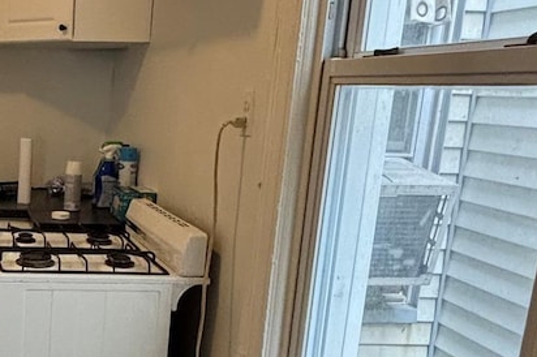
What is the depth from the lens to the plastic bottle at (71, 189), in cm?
312.7
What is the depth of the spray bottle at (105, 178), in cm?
315.4
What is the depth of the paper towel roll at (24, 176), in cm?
325.4
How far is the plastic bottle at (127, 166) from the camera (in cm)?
300.4
